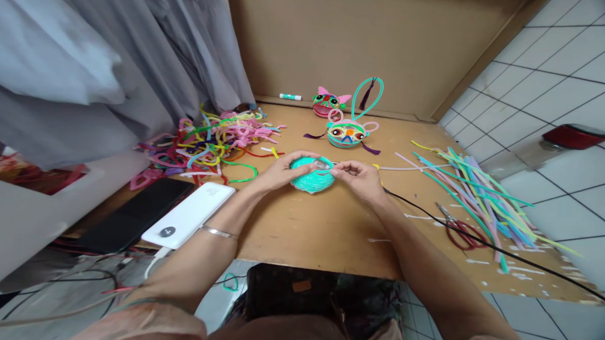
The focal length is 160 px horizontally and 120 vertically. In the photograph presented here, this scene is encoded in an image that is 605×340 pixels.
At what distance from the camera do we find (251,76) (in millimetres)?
778

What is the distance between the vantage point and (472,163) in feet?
1.402

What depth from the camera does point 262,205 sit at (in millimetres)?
335

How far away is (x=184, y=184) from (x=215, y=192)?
3.38 inches

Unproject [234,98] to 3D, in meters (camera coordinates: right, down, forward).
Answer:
(-0.196, -0.275, 0.486)

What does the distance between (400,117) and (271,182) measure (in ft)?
2.433

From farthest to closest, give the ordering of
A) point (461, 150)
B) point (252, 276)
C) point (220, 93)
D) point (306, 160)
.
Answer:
point (461, 150) → point (220, 93) → point (252, 276) → point (306, 160)

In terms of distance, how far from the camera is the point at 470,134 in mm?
540

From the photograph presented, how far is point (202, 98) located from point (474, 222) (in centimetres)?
81.0

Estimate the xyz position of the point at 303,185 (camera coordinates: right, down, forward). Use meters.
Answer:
(0.002, 0.041, 0.310)

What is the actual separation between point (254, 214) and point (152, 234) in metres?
0.151

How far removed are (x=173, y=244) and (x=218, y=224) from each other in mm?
87

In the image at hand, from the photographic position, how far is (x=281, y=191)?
0.364 metres

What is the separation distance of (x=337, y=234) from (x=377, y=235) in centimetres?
7.5

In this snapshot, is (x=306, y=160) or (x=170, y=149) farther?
(x=170, y=149)

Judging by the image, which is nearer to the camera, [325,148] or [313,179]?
[313,179]

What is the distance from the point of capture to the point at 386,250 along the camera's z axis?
0.271 meters

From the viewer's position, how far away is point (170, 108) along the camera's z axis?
0.372 metres

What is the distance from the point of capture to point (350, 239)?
28.6 centimetres

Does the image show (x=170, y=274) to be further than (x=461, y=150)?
No

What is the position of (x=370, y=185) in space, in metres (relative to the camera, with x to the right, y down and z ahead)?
(0.114, 0.035, 0.262)

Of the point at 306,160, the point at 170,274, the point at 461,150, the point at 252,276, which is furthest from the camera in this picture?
the point at 461,150

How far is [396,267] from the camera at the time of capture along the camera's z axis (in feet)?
0.816
